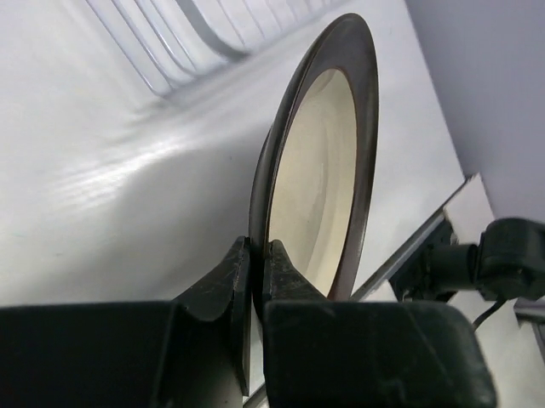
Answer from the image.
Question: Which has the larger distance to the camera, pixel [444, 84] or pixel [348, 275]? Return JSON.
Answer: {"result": "pixel [444, 84]"}

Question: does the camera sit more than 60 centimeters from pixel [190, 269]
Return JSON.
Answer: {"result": false}

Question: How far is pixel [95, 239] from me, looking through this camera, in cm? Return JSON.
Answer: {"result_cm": 21.0}

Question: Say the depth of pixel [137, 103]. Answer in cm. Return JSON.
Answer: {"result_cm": 24.1}

